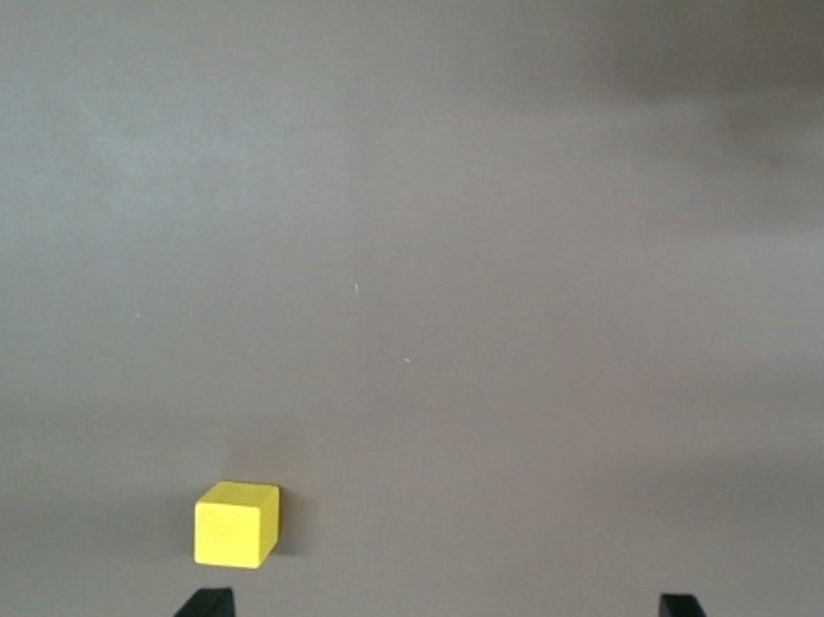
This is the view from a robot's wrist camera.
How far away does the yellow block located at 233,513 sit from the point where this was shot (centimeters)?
53.2 cm

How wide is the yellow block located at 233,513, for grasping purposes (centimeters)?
5.9 cm

